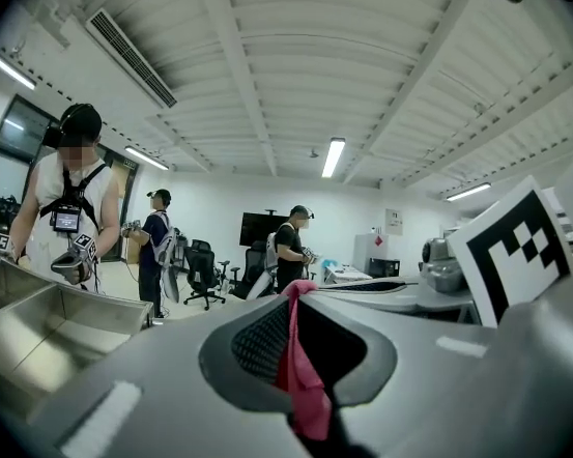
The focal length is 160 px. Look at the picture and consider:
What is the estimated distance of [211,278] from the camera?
8.751ft

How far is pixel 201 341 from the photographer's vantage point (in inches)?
2.15

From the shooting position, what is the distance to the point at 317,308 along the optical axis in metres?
0.089

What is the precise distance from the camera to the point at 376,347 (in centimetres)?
5.0

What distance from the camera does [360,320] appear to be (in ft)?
0.230

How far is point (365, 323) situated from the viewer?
2.61 inches

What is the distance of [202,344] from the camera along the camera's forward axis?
5.3 centimetres

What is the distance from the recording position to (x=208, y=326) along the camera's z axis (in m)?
0.066

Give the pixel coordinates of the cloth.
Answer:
[302,374]
